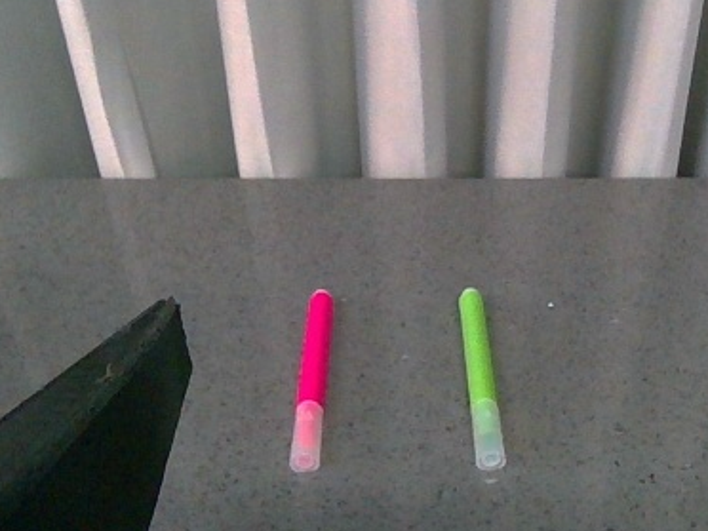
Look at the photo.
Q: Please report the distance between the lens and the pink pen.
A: 44.1 cm
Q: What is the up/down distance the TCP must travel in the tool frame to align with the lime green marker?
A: 26.6 cm down
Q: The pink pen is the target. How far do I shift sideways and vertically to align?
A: 7.4 cm to the left, then 26.4 cm down
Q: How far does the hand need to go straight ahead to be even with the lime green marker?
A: 23.8 cm
